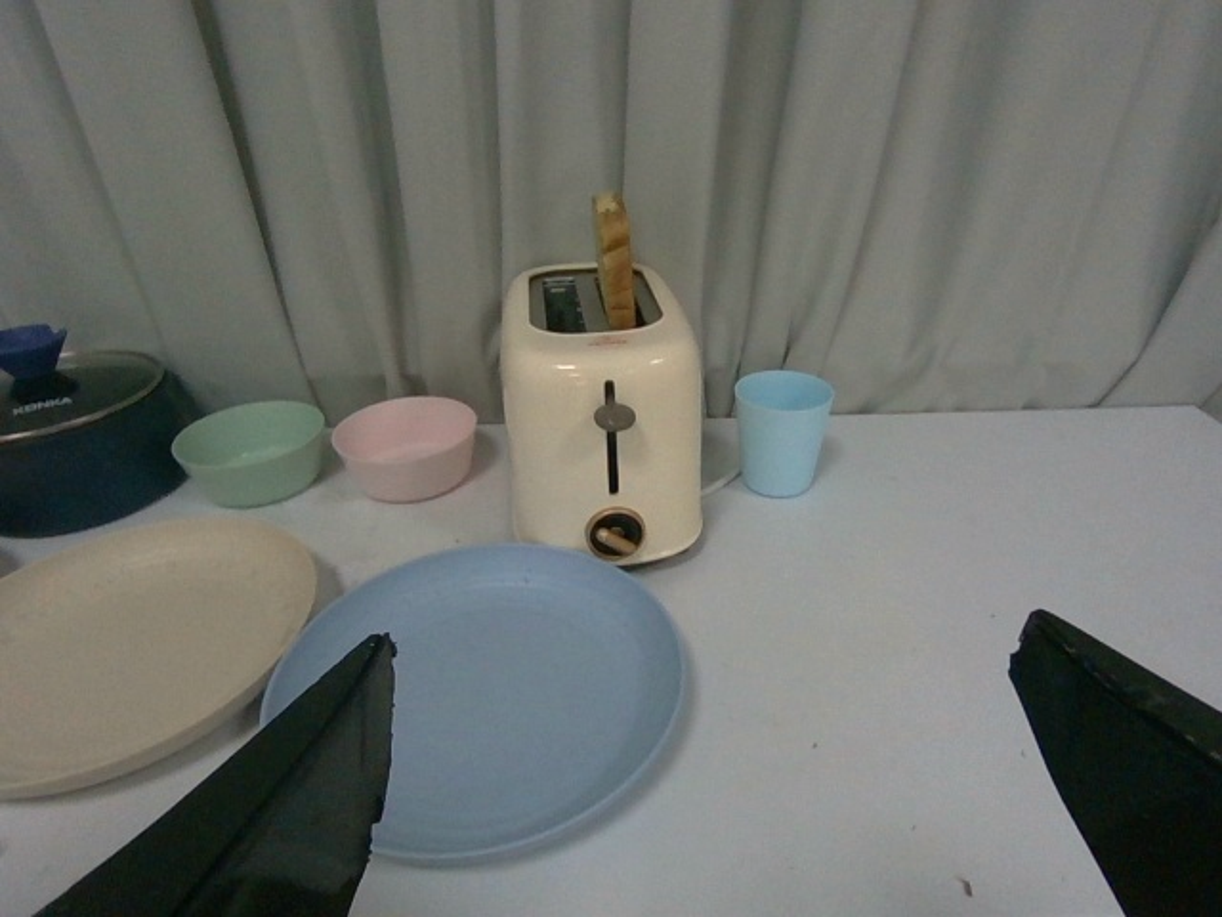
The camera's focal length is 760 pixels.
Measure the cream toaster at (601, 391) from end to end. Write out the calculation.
Physical size ~ 18.9 cm
Opposite edges: (601, 295), (601, 556)
Apparent size = 556 - 295 = 261 px
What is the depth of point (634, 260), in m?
0.617
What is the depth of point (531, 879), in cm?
34.4
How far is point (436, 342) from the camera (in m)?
0.660
